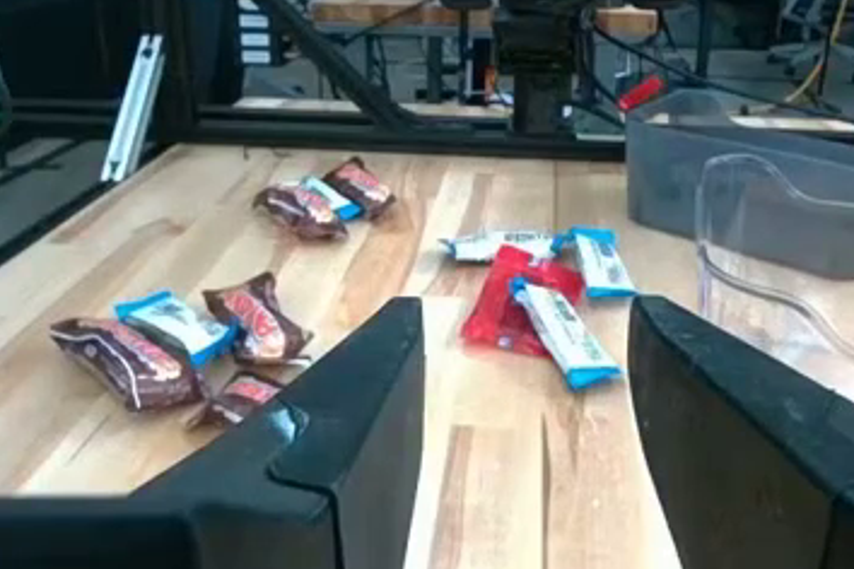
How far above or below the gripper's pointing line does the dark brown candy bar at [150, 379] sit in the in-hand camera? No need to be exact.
154 mm down
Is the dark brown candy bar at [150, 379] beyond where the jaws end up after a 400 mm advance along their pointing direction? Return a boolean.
false
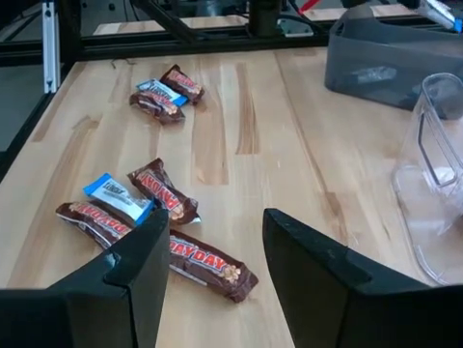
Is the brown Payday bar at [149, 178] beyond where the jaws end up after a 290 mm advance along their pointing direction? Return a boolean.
false
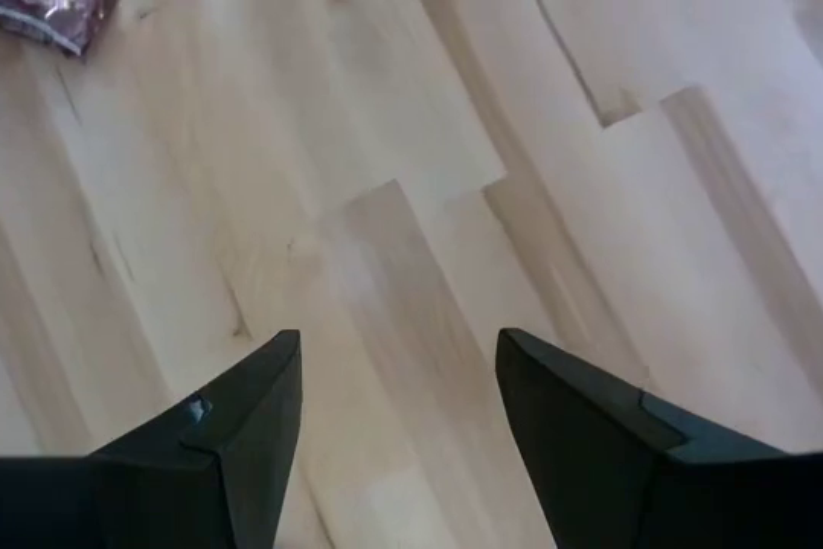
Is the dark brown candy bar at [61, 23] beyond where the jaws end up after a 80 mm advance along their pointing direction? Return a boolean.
true
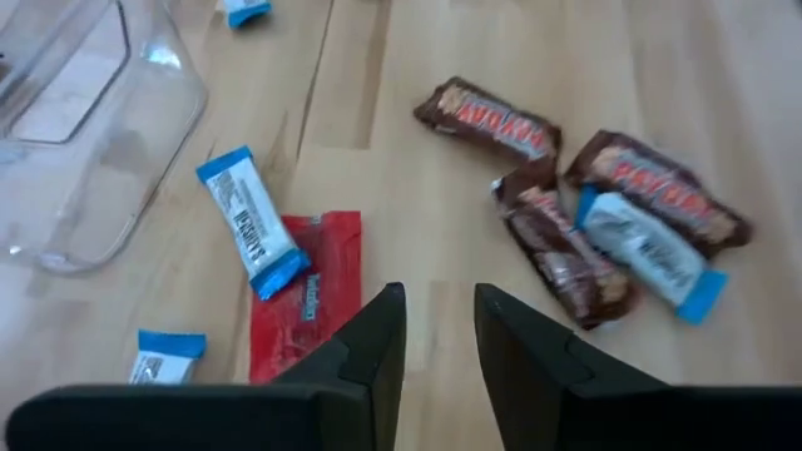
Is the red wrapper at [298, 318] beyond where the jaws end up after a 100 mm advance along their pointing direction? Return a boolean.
false
